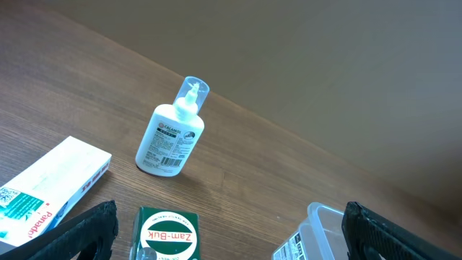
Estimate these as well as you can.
- In inches, what is the displacement from the camera's optical center to the label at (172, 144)? Use the axes x right, y down, z forward.
= (-2.9, 0.7, 11.2)
